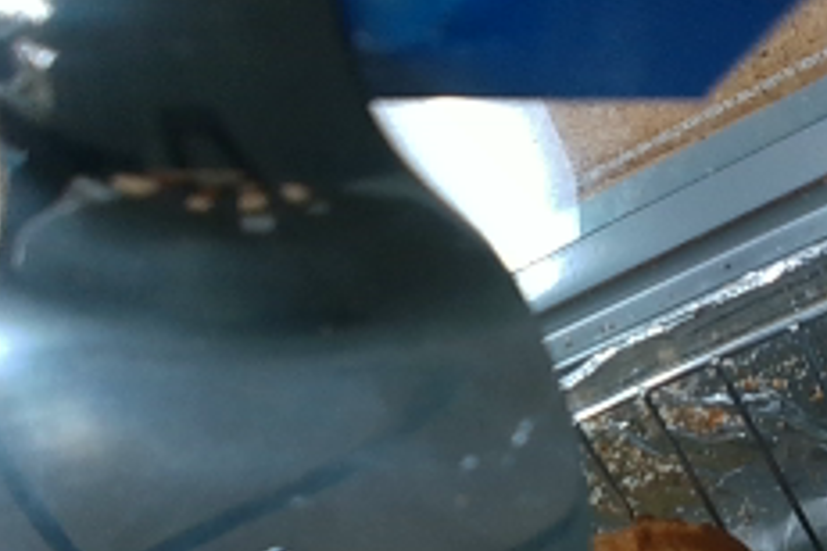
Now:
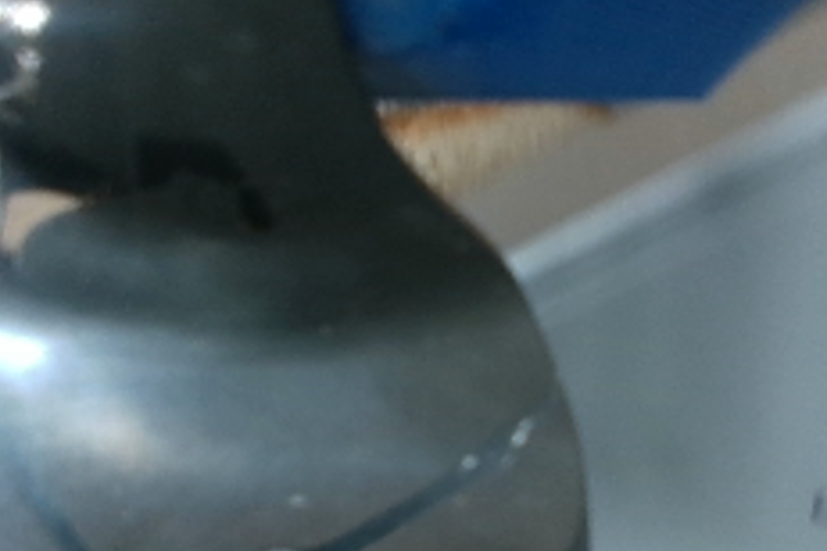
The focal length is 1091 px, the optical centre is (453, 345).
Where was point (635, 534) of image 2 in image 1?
out of view
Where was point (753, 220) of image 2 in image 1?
out of view
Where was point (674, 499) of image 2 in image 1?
out of view
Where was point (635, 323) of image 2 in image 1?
out of view
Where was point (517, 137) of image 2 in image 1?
out of view
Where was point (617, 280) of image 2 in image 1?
out of view
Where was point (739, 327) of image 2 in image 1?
out of view
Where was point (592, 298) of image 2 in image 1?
out of view
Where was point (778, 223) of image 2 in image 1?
out of view
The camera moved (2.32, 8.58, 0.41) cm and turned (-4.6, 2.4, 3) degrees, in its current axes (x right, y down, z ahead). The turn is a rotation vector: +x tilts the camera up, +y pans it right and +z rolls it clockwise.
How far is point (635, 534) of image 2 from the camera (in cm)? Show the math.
Match in image 1: out of view, so can't triangulate
Estimated depth ≈ 19.5 cm
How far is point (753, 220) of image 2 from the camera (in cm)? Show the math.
Match in image 1: out of view, so can't triangulate
Estimated depth ≈ 16.4 cm
